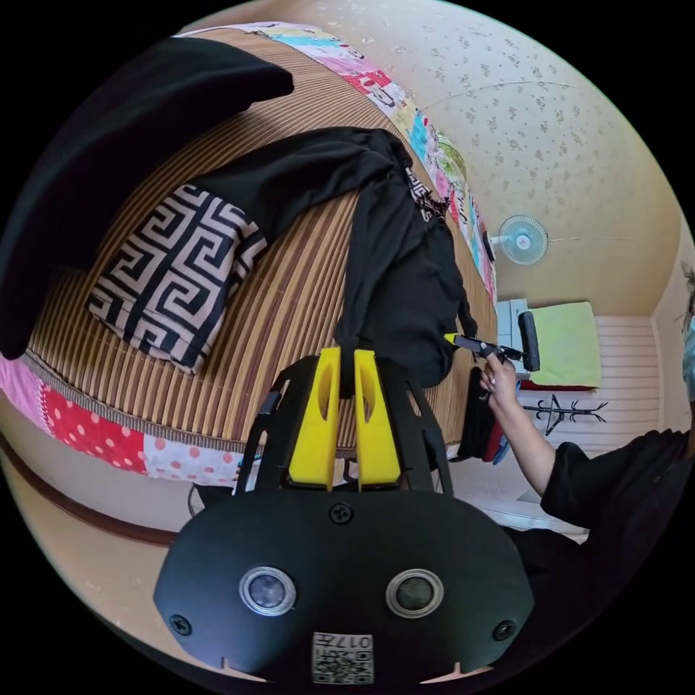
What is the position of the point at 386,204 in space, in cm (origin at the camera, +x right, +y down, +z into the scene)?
(5.9, -24.3, 27.4)

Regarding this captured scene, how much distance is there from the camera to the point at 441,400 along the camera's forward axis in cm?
46.5

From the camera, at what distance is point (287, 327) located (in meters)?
0.19

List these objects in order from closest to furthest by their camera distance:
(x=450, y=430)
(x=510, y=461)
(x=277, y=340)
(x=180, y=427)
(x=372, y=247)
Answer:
(x=180, y=427), (x=277, y=340), (x=372, y=247), (x=450, y=430), (x=510, y=461)

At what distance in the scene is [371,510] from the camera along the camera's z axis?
4.7cm

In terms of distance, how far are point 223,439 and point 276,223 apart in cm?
20.8

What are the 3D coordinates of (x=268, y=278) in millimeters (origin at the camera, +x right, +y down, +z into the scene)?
(-77, -73, 178)

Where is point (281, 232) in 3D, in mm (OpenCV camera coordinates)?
(-70, -124, 179)

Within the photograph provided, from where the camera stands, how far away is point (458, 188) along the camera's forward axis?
0.73 meters

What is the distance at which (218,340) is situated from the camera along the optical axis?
0.15 metres

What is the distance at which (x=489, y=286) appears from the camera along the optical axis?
1.04m

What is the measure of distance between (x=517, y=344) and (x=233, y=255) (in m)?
2.35

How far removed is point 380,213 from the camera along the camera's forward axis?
26.9cm

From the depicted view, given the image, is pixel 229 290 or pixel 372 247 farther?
pixel 372 247

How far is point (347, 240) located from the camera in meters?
0.25

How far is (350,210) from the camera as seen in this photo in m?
0.25

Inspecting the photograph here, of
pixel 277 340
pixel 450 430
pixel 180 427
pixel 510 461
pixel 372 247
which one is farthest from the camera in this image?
pixel 510 461

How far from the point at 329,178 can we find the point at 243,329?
0.23m

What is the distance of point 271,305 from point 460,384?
59.7 cm

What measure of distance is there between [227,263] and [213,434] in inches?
5.53

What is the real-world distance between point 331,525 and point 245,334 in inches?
6.38

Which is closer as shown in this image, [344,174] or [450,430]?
[344,174]

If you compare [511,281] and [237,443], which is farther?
[511,281]
